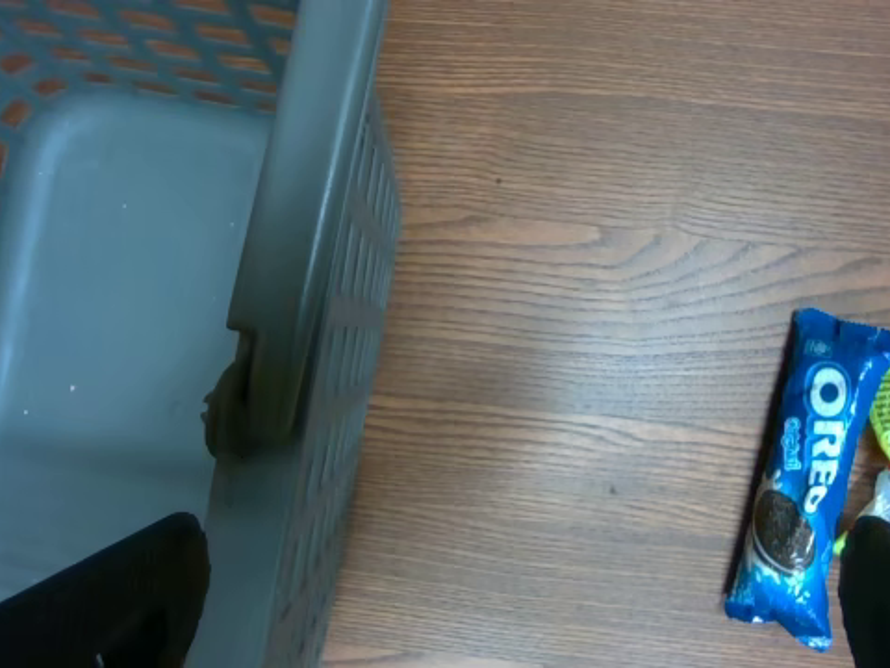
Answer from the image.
Q: Is the grey basket at pixel (125, 269) inside 0.6 m of the manipulator's finger tips?
A: yes
Q: which way to nudge the arm for the Oreo pack at pixel (844, 351), left or right
A: The answer is right.
Q: Would moving the gripper 0.5 m in its pointing direction leave it still before the Oreo pack at pixel (844, 351)?
A: no
